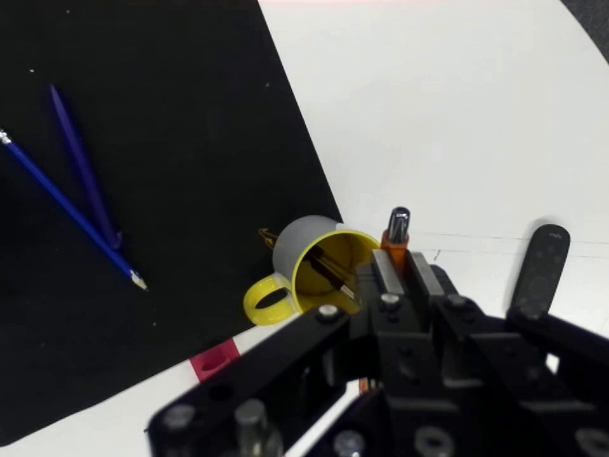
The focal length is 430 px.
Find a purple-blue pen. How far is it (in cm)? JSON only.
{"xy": [112, 235], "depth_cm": 36.5}
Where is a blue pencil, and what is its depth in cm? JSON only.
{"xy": [120, 262], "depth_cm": 37.2}
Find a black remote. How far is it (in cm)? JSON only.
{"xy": [543, 261], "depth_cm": 48.3}
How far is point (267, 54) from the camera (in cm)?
38.8
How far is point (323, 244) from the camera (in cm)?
38.7
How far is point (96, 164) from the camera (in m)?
0.37
